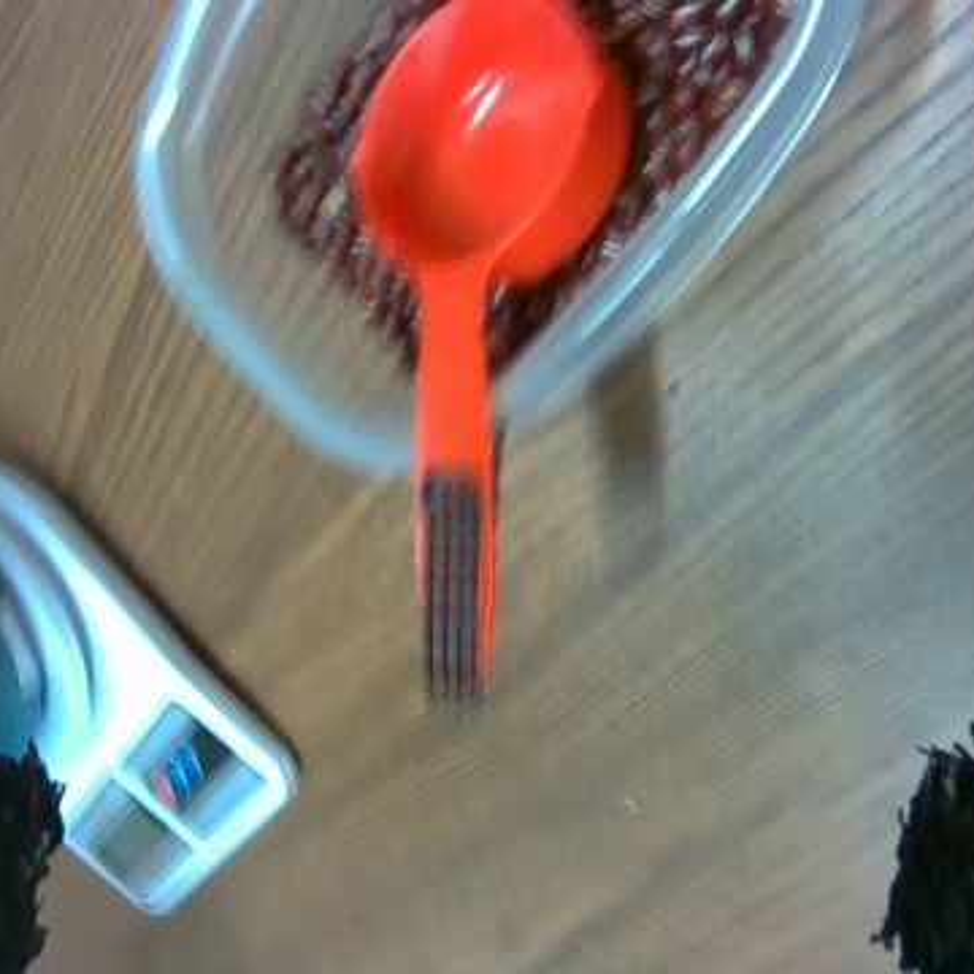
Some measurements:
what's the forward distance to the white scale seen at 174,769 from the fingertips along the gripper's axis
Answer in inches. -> Around 8.5 inches forward.
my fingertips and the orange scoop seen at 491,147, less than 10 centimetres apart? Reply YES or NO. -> NO
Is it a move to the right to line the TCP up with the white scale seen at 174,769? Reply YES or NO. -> NO
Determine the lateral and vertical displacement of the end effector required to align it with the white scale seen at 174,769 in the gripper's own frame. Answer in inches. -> Shift 5.3 inches left and 7.7 inches down.
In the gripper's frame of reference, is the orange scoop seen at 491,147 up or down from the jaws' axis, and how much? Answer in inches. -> Move the gripper 2.3 inches up.
